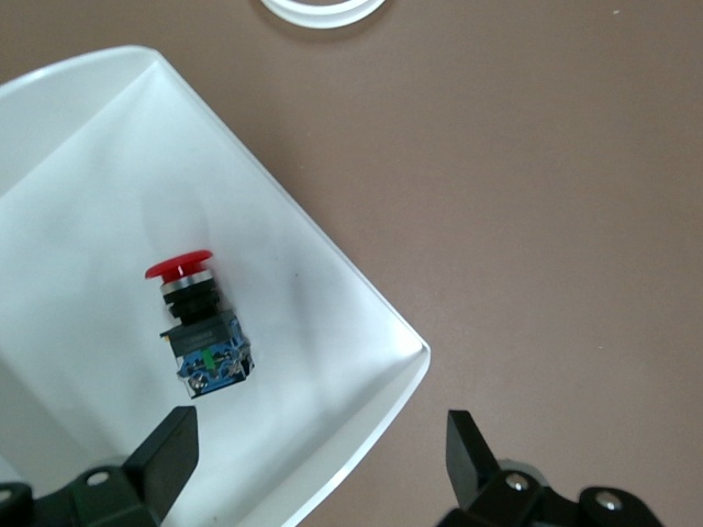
The sideways correction needed to align the end effector with the button at (196, 320) is 0.076 metres to the left.
Along the gripper's pointing direction, the button at (196, 320) lies ahead of the fingertips by 0.075 metres.
The up/down move of the end effector in its own frame that lines it up with the button at (196, 320) is 0.021 metres up.
